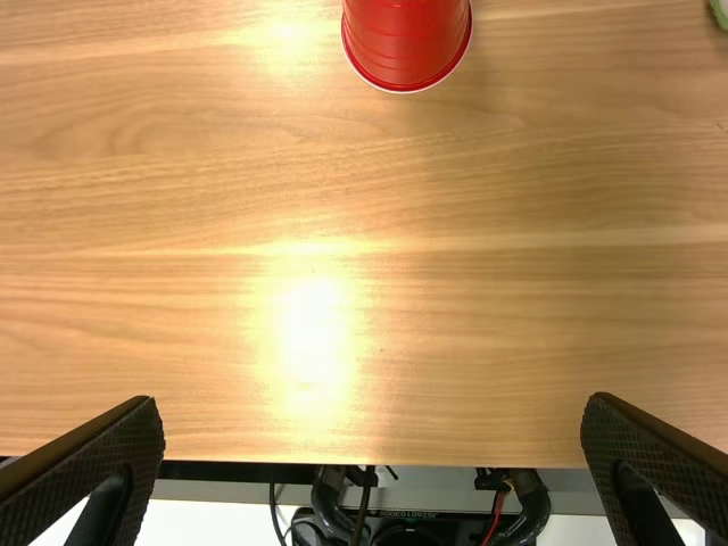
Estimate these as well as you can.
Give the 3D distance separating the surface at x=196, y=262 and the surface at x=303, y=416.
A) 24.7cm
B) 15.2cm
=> B
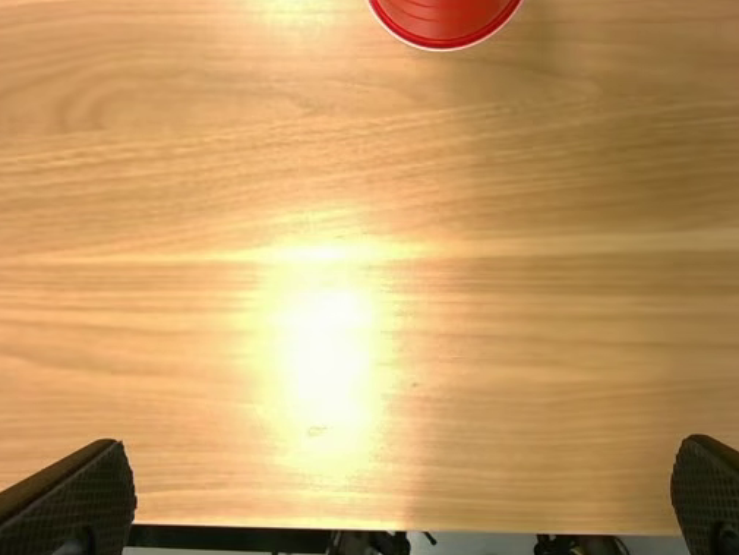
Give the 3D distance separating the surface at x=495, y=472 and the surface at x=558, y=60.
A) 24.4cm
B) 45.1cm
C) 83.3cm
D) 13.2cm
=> A
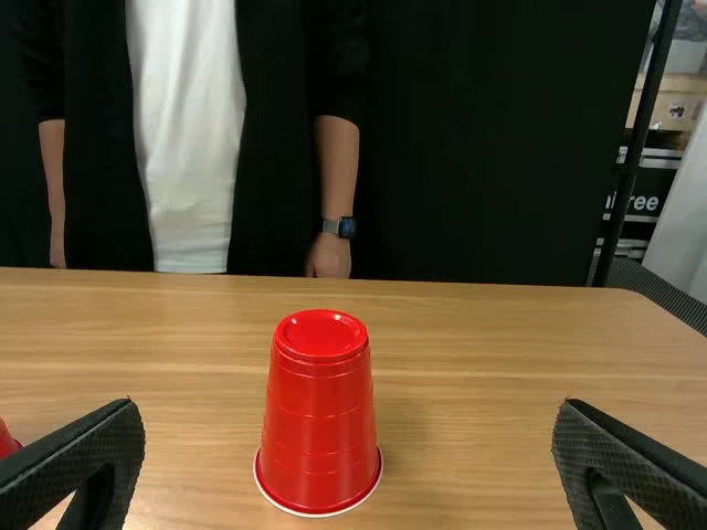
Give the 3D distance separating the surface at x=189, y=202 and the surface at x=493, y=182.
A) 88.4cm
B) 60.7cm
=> B
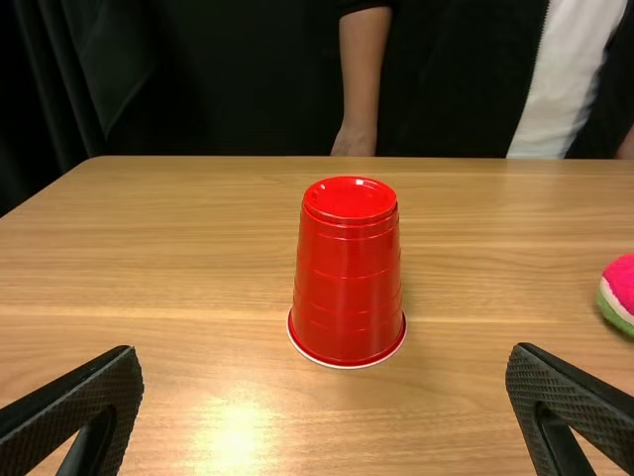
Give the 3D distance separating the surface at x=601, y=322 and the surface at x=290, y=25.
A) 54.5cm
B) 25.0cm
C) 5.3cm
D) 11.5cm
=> A
